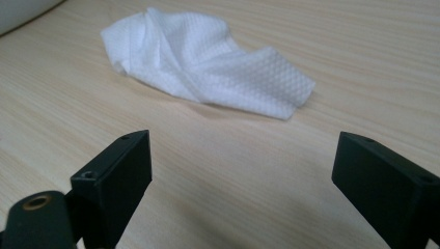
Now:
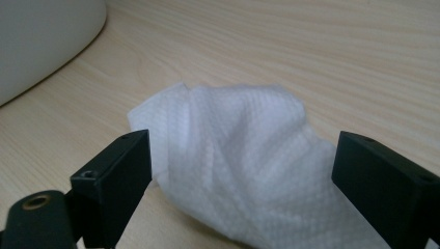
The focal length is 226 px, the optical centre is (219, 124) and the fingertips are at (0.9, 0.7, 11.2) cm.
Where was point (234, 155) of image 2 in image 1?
[176, 45]
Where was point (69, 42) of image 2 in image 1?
out of view
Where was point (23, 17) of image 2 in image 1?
out of view
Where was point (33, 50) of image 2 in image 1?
out of view
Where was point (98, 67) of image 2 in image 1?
[75, 12]
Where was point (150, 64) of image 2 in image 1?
[118, 9]
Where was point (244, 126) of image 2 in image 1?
[183, 32]
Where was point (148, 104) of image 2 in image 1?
[116, 25]
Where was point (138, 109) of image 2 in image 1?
[108, 29]
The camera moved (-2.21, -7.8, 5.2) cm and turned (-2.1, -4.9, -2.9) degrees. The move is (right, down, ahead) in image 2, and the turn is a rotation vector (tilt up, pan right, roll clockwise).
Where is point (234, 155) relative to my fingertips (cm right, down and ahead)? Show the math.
Match in image 1: (176, 45)
Lens distortion: small
With the camera's turn undone = (176, 45) rotated by (2.1, 4.9, 2.9) degrees = (200, 35)
Parallax in y = 35 - 155 = -120 px
Pixels from centre = 35 - 124 = -89 px
Depth = (focal length × move down - pixels from centre × move ahead) / parallax = (226 × (-7.8) - (-89) × 5.2) / (-120) = (-1762.8 - (-462.8)) / (-120) = -1300 / (-120) = 10.8 cm
Right of the camera = (x - centre x) × depth / focal length = (234 - 219) × 10.8 / 226 = 0.7 cm
Down from the camera = (y - centre y) × depth / focal length = (155 - 124) × 10.8 / 226 = 1.5 cm
From the fingertips = (right, down, depth) - fingertips = (0.7, 1.5, 10.8) - (0.9, 0.7, 11.2) = (-0.2, 0.8, -0.4) cm
Would the fingertips close on that exact spot? yes
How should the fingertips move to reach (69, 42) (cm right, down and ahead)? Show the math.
Match in image 1: out of view, so can't triangulate
Depth by eye ≈ 16.4 cm
Right of the camera = (x - centre x) × depth / focal length = (69 - 219) × 16.4 / 226 = -10.9 cm
Down from the camera = (y - centre y) × depth / focal length = (42 - 124) × 16.4 / 226 = -6.0 cm
From the fingertips = (right, down, depth) - fingertips = (-10.9, -6.0, 16.4) - (0.9, 0.7, 11.2) = (-11.8, -6.7, 5.2) cm
Would the fingertips close on that exact spot? no
